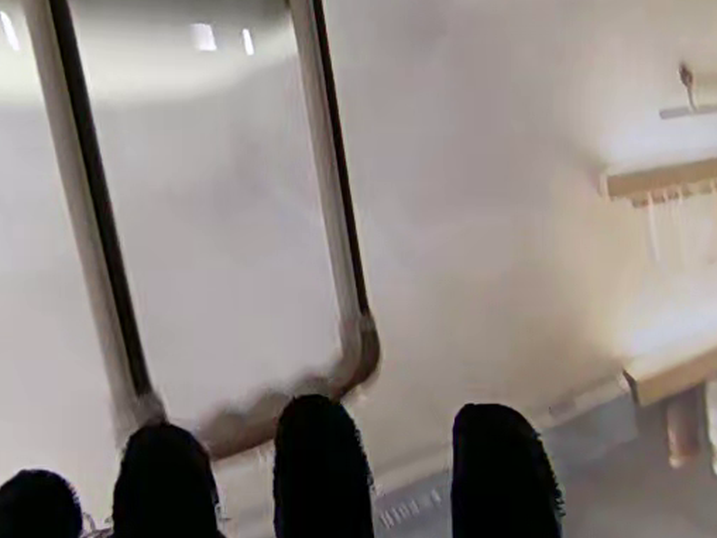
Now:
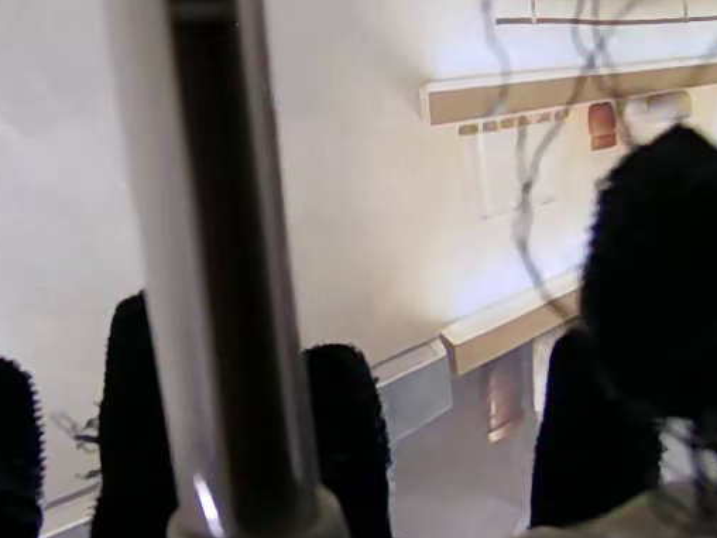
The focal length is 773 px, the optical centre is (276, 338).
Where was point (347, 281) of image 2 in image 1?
[542, 328]
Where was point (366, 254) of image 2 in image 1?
[560, 304]
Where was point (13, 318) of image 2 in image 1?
[318, 348]
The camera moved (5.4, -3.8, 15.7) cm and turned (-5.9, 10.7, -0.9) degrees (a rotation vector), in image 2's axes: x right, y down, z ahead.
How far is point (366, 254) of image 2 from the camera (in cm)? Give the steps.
Match in image 1: (560, 304)
Lens distortion: small
With the camera's turn undone = (560, 304) rotated by (5.9, -10.7, 0.9) degrees = (408, 230)
Disparity in x = 408 − 366 = 42 px
Pixels from centre = 408 − 276 = 132 px
Depth = (focal length × move right − pixels from centre × move ahead) / disparity = (773 × 5.4 − 132 × 15.7) / 42 = (4174.2 − 2072.4) / 42 = 2101.8 / 42 = 50.0 cm
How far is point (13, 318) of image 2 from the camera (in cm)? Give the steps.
Match in image 1: (318, 348)
Lens distortion: small
With the camera's turn undone = (318, 348) rotated by (5.9, -10.7, 0.9) degrees = (173, 267)
Disparity in x = 173 − 13 = 160 px
Pixels from centre = 173 − 276 = -103 px
Depth = (focal length × move right − pixels from centre × move ahead) / disparity = (773 × 5.4 − (-103) × 15.7) / 160 = (4174.2 − (-1617.1)) / 160 = 5791.3 / 160 = 36.2 cm
